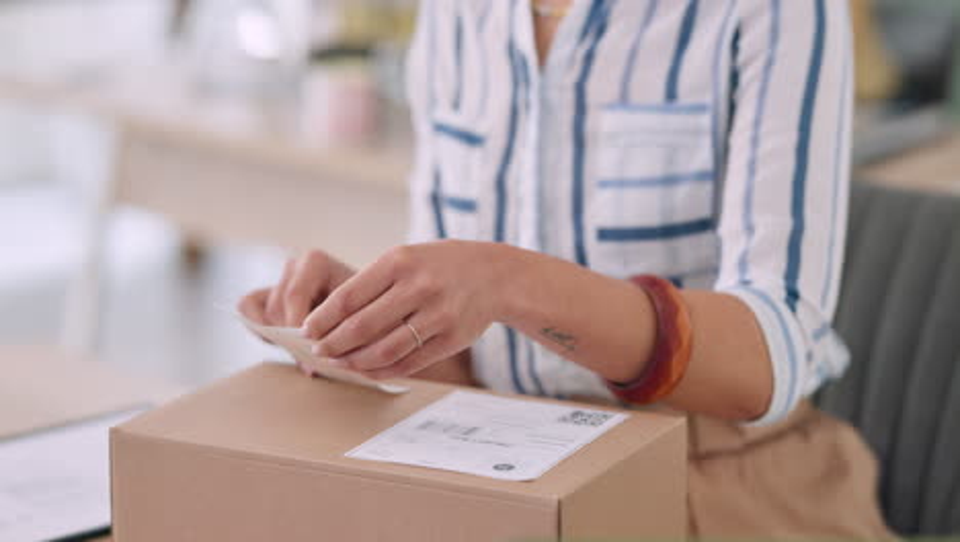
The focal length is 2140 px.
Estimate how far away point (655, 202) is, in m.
1.558
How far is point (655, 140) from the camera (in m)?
1.553
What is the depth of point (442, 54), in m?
1.703
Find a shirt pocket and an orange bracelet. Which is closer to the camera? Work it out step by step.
Shirt pocket: pixel (653, 191), depth ≈ 155.9 cm
Orange bracelet: pixel (663, 347), depth ≈ 136.6 cm
Compare the depths: 136.6 < 155.9
Answer: orange bracelet
